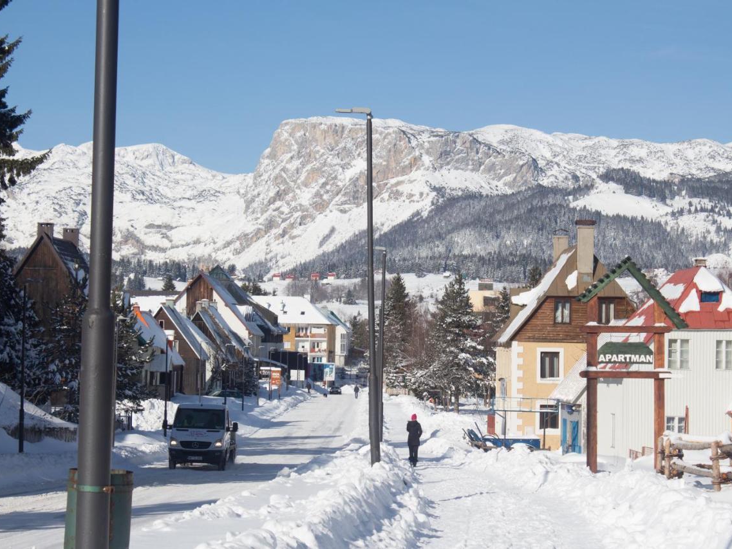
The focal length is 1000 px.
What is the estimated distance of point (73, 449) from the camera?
3597 centimetres

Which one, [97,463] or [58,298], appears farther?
[58,298]

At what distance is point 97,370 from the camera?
22.6 feet

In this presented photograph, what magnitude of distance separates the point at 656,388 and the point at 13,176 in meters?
19.4

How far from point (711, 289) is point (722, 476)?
21.0 meters

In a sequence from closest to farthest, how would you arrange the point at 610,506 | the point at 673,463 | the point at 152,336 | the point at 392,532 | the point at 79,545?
1. the point at 79,545
2. the point at 392,532
3. the point at 610,506
4. the point at 673,463
5. the point at 152,336

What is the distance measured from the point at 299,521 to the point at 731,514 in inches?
267

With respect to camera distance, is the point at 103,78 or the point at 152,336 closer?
the point at 103,78

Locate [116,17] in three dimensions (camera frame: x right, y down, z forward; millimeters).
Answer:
(-1776, -1832, 7125)

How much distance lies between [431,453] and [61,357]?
15.9 meters

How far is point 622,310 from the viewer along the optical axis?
184 ft

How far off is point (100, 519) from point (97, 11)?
357cm

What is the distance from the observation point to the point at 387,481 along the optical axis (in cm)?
2267

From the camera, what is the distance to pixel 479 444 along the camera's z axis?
142 ft

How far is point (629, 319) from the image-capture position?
45.8 metres

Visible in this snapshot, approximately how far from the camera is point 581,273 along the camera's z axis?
177 feet

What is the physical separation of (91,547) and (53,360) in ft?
116

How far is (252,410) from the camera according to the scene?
71.1m

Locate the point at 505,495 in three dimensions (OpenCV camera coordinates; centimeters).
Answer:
(345, 549, 2465)

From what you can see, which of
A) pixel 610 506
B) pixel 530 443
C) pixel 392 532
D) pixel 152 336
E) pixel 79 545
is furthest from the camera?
pixel 152 336

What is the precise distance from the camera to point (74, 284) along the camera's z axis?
42.2m

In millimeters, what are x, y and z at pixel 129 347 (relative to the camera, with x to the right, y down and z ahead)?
(-9830, 3028, 41675)
